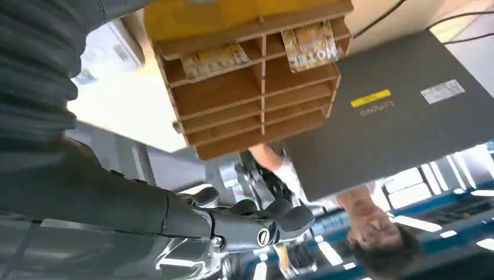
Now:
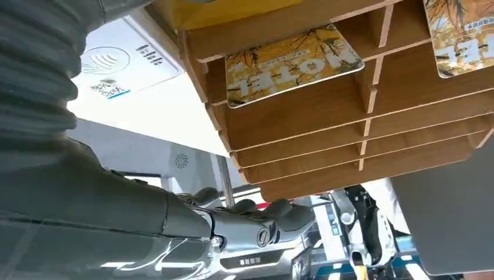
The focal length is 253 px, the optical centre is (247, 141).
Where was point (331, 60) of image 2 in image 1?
[236, 60]
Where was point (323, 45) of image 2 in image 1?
[233, 52]
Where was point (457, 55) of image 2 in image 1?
[298, 61]
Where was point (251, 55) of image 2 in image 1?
[196, 56]
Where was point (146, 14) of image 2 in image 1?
[123, 26]
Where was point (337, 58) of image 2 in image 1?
[239, 59]
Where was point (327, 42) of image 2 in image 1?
[235, 51]
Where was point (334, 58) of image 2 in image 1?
[238, 59]
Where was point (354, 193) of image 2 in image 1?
[272, 183]
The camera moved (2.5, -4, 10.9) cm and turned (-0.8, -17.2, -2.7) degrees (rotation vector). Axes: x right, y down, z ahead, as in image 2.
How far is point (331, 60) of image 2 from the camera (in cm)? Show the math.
Same point in image 1: (236, 60)
Lens distortion: small
Without the rotation = (236, 60) rotated by (0.8, 17.2, 2.7) degrees = (318, 55)
Disparity in x = 318 - 331 = -13 px
Pixels from centre = 318 - 247 = 71 px
Depth = (focal length * move right - pixels from centre * move ahead) / disparity = (253 * 2.5 - 71 * 10.9) / (-13) = (632.5 - 773.9) / (-13) = -141.4 / (-13) = 10.9 cm
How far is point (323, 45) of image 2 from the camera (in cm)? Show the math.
Same point in image 1: (233, 52)
Lens distortion: small
Without the rotation = (233, 52) rotated by (0.8, 17.2, 2.7) degrees = (315, 46)
Disparity in x = 315 - 323 = -8 px, too small to triangulate
Depth ≈ 11.1 cm
